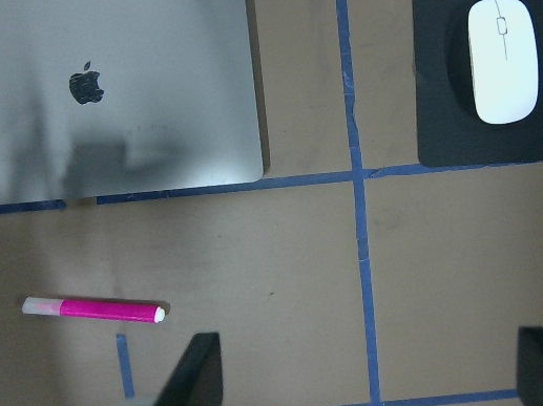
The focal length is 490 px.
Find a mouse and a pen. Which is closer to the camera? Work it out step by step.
Mouse: at (502, 60), depth ≈ 42.7 cm
Pen: at (96, 312), depth ≈ 47.0 cm
Compare the depths: 42.7 < 47.0
Closer: mouse
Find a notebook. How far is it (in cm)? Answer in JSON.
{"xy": [127, 70], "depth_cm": 44.4}
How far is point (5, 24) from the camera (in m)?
0.437
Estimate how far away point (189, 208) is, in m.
0.467
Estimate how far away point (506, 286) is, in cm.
48.2
